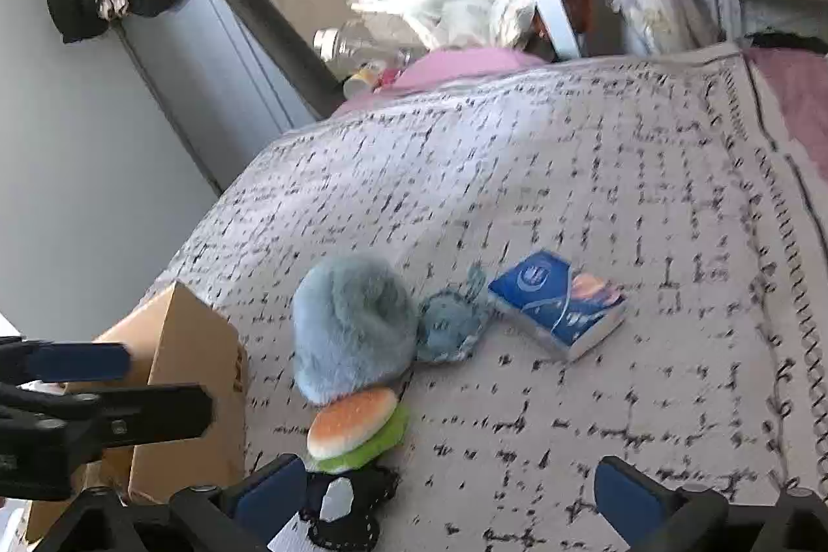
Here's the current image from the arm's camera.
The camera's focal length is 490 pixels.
In the photo, the blue tissue pack appears, relative to the fluffy blue plush, more to the right.
The blue tissue pack, as compared with the cardboard box at pixel column 176, row 340, is found further to the right in the image.
